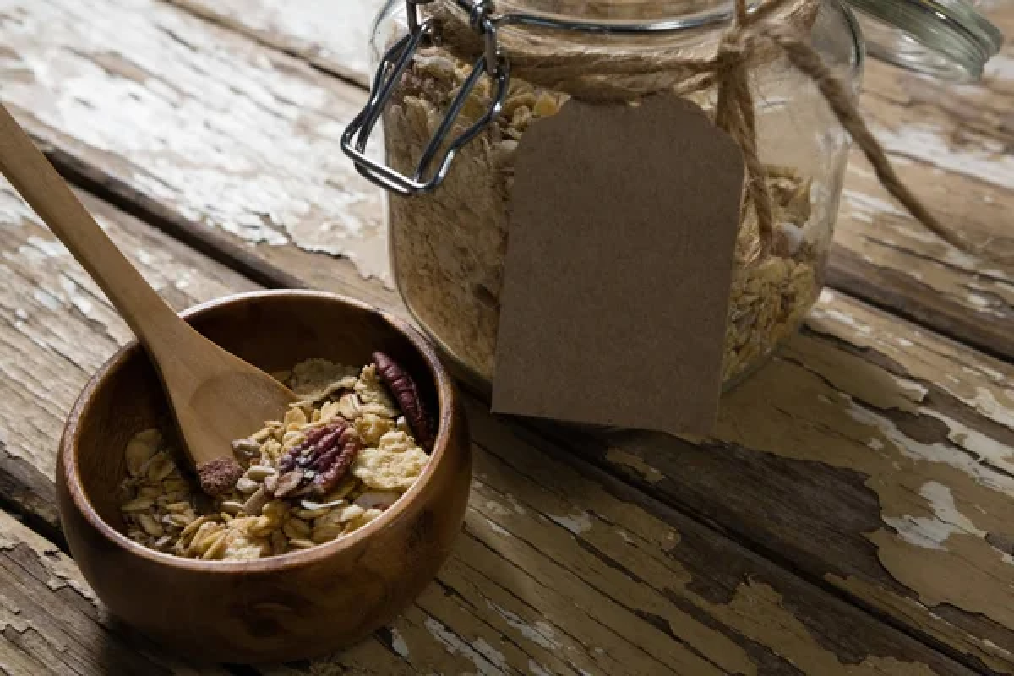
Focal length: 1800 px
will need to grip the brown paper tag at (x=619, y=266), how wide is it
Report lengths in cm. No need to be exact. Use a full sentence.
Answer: The brown paper tag at (x=619, y=266) measures 6 cm across.
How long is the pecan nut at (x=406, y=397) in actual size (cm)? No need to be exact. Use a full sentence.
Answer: The true length of the pecan nut at (x=406, y=397), not its pixel size, is 3 cm.
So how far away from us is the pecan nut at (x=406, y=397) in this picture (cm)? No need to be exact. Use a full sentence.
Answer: From the viewpoint of this photo, the pecan nut at (x=406, y=397) is 51 cm away.
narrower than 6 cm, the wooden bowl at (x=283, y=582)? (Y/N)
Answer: N
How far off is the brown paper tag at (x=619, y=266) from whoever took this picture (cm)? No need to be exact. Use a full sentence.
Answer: Relative to the camera, the brown paper tag at (x=619, y=266) sits at a depth of 48 cm.
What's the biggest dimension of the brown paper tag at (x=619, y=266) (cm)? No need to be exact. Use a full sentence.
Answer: In the real world, the longest dimension of the brown paper tag at (x=619, y=266) is about 9 cm.
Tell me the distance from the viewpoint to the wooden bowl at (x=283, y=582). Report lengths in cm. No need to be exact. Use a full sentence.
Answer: The wooden bowl at (x=283, y=582) appears at a camera distance of 45 cm.
